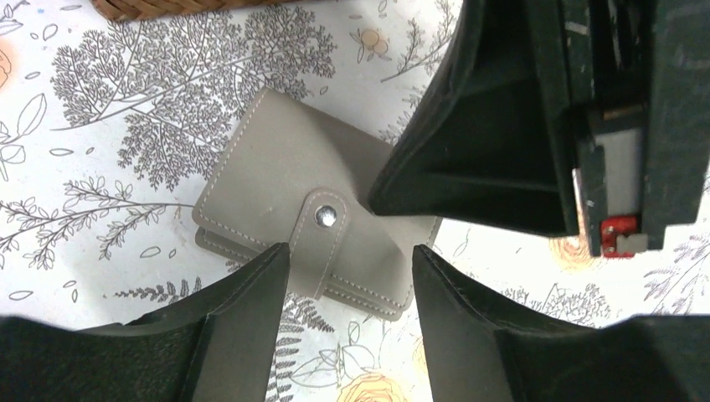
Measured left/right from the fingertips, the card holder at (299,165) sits 0.024 m left.
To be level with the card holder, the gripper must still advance 0.037 m.
